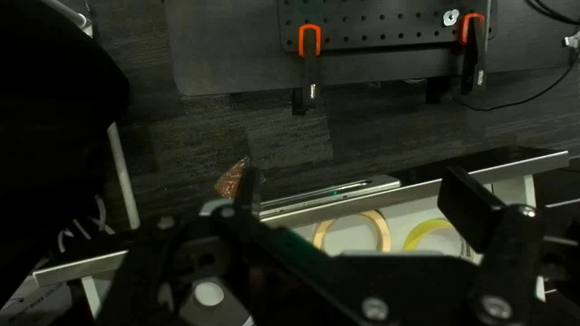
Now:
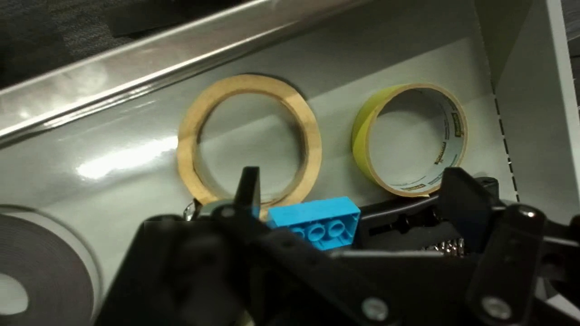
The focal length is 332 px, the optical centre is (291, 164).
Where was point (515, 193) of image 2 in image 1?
hidden
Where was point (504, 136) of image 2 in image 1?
hidden
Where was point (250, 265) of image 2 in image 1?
on the gripper
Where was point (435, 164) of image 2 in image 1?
hidden
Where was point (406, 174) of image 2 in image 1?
hidden
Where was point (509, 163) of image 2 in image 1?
hidden
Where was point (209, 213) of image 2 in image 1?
on the gripper
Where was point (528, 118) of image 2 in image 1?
hidden
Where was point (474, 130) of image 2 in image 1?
hidden
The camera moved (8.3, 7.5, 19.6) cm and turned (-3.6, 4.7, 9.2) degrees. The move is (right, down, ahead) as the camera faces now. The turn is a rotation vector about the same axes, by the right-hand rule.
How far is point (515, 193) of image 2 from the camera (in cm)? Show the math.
Match in image 1: hidden, so can't triangulate
Depth ≈ 27.7 cm
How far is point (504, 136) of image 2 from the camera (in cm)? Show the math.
Match in image 1: hidden, so can't triangulate
Depth ≈ 26.8 cm
